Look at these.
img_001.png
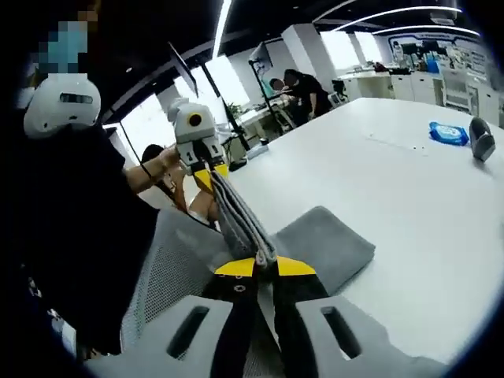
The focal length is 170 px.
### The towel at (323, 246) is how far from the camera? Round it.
11 inches

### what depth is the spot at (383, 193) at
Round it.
12 inches

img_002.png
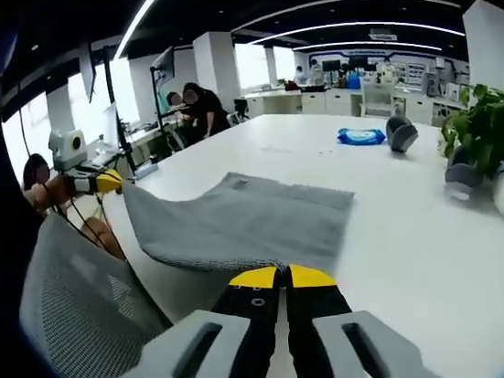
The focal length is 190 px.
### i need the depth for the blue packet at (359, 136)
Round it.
23 inches

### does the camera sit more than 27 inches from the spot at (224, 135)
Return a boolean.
true

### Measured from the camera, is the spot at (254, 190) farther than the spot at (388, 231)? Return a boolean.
true

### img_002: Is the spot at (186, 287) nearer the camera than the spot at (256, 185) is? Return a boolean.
true

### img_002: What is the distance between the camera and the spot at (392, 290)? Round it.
7 inches

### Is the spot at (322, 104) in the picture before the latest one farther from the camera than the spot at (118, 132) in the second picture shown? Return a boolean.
true

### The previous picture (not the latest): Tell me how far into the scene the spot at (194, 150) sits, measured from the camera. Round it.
11 inches

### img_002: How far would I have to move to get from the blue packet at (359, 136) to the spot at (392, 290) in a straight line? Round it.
22 inches

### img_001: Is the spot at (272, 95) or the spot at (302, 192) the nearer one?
the spot at (302, 192)

